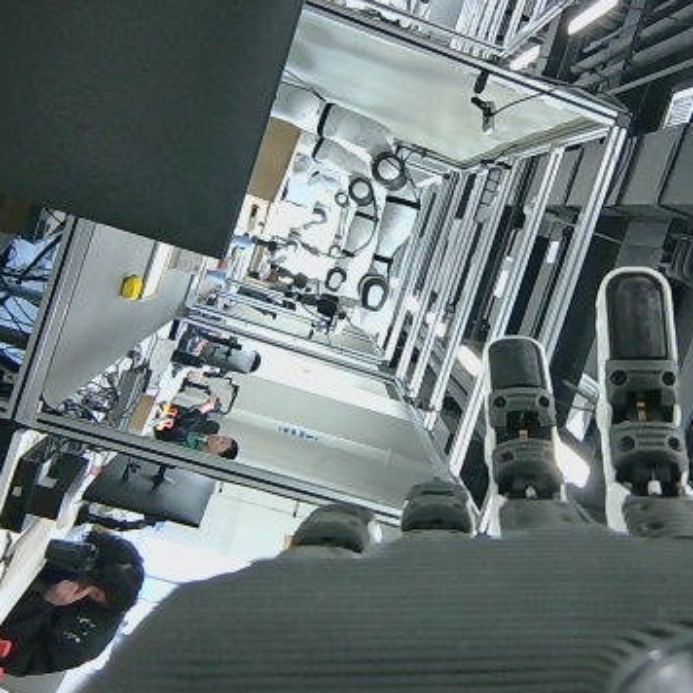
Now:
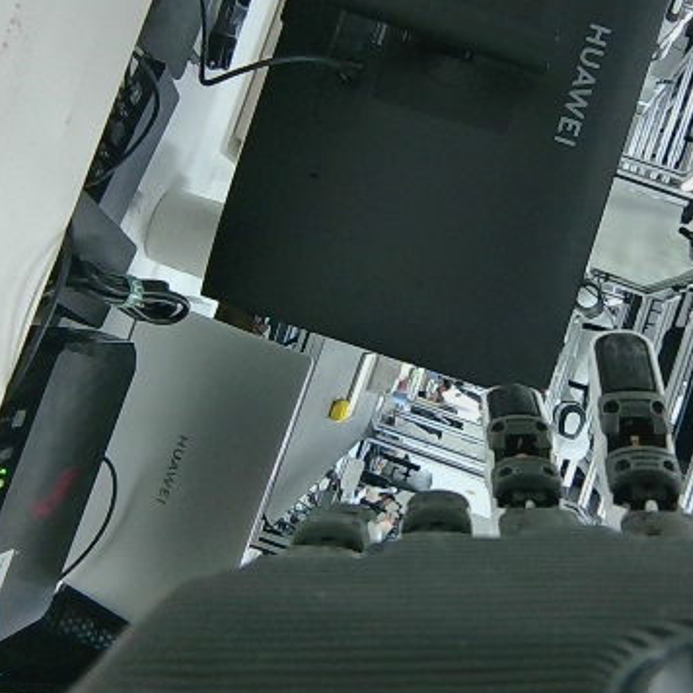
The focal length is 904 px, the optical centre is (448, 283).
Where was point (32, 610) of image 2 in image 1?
out of view
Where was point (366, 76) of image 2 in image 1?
out of view
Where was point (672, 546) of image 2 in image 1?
on the gripper
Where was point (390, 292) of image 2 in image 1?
[50, 137]
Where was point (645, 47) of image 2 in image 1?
out of view
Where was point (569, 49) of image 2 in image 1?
out of view
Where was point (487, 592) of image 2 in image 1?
on the gripper
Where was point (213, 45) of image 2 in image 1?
out of view
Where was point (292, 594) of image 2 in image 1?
on the gripper
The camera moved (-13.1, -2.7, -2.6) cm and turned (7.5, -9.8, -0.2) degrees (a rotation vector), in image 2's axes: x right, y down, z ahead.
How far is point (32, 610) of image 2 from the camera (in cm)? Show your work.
In image 1: out of view, so can't triangulate
Estimated depth ≈ 80.5 cm
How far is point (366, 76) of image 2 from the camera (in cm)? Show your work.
In image 1: out of view, so can't triangulate
Estimated depth ≈ 77.8 cm
